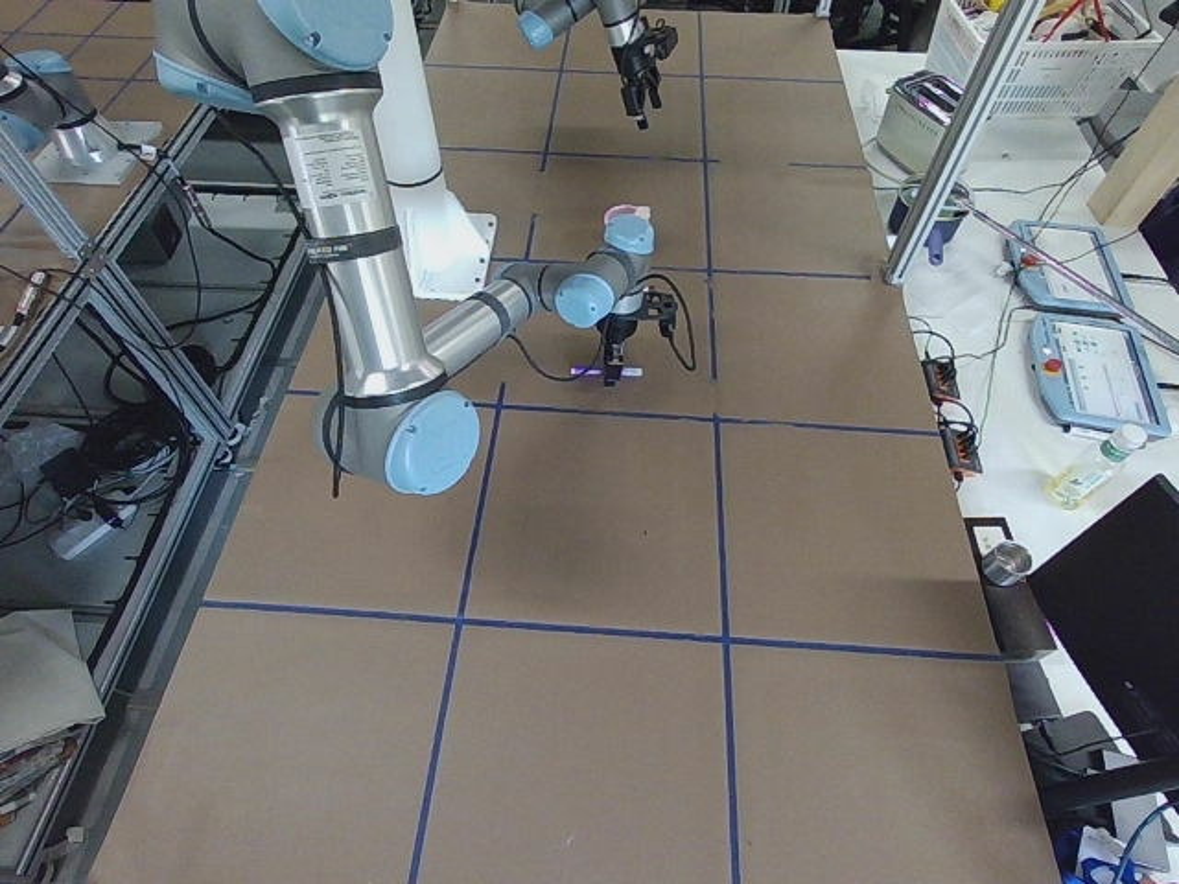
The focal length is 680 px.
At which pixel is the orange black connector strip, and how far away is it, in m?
(962, 442), 1.279 m
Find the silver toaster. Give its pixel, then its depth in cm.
(920, 107), 175.3 cm
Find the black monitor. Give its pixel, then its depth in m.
(1109, 599), 0.858 m
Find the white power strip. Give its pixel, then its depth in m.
(65, 544), 1.868 m
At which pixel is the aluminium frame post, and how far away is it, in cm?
(1008, 43), 102.8 cm
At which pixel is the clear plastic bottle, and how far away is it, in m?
(1073, 485), 1.208 m
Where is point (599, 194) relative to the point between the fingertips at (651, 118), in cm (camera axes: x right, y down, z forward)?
-11.4, 13.5, 10.0
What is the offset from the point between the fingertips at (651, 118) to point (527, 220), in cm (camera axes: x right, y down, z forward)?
-28.0, 21.6, 3.5
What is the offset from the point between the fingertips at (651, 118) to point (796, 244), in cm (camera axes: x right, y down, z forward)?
32.4, 28.3, -0.7
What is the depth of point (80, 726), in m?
1.589
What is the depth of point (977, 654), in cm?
99.1
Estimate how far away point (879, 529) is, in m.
1.113
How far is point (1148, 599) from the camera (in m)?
0.794
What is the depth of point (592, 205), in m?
1.592
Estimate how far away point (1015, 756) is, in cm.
91.9
